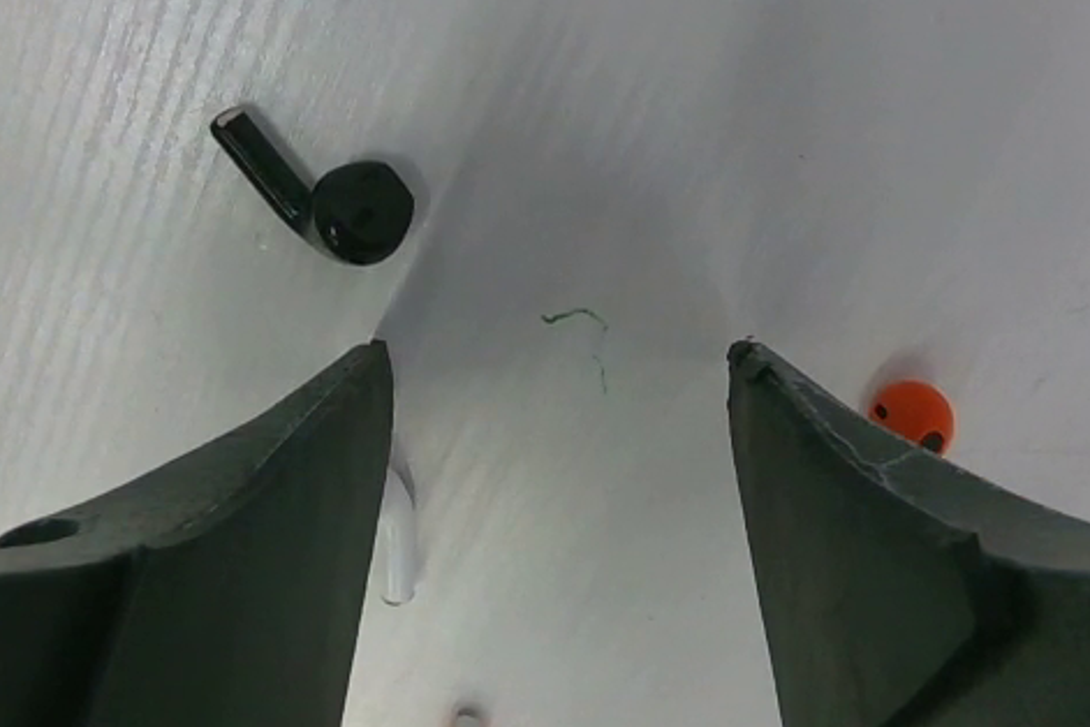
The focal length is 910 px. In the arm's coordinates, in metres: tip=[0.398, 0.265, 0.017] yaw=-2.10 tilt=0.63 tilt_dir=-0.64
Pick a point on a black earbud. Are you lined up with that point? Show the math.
Black earbud: pixel (357, 207)
Spot straight below the gripper: (558, 349)
Error right in the image: about -0.030 m
Error up in the image: about 0.026 m
Image right, in the arm's axes = (cos(yaw), sin(yaw)) = (cos(-2.10), sin(-2.10)) = (-0.505, -0.863)
Image up, in the arm's axes = (-sin(yaw), cos(yaw)) = (0.863, -0.505)
Move = error right * image right + error up * image up = -0.030 * (-0.505, -0.863) + 0.026 * (0.863, -0.505) = (0.038, 0.013) m
Target = tip + move = (0.398, 0.265) + (0.038, 0.013) = (0.436, 0.278) m
Distance to move = sqrt(0.038^2 + 0.013^2) = 0.040 m
Lined up (within 0.02 m)? 0.040 >= 0.02, so no
